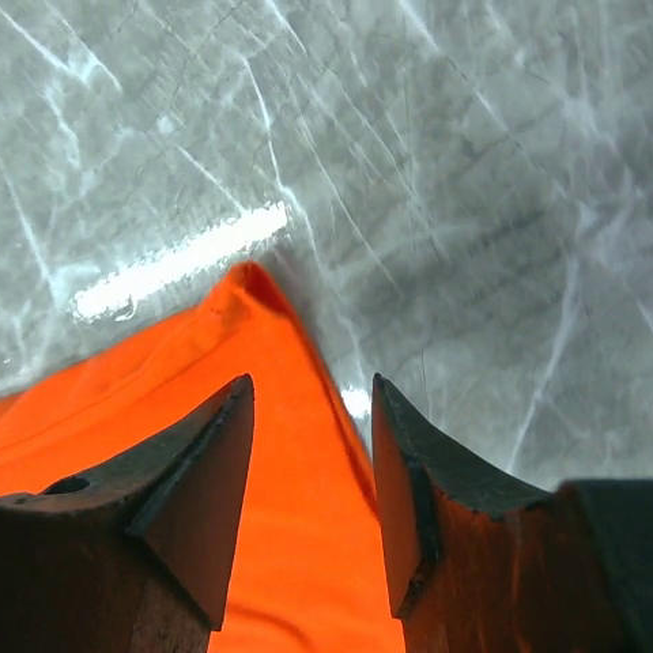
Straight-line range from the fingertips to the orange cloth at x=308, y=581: 4 in.
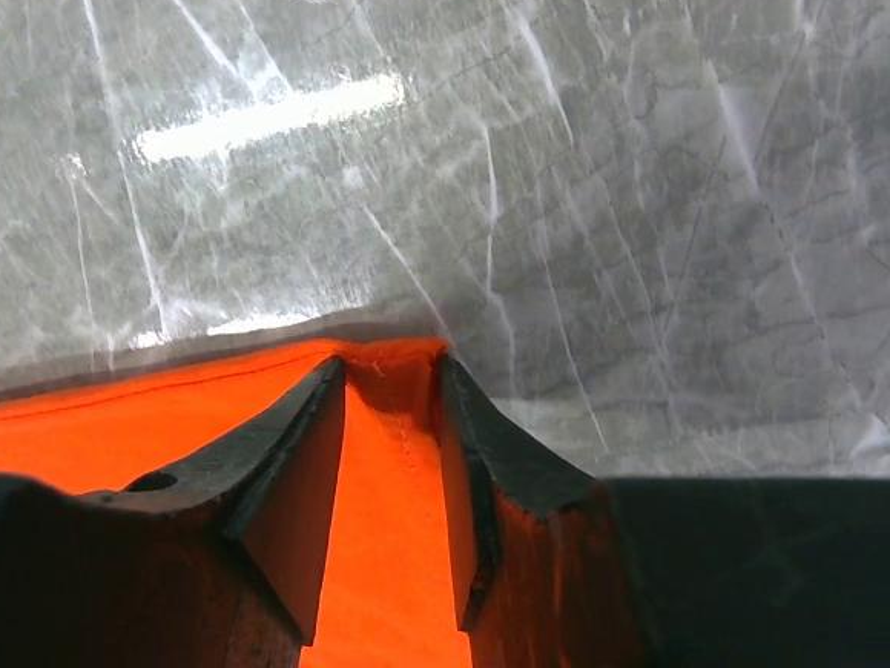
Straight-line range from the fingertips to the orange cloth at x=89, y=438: 5 in.
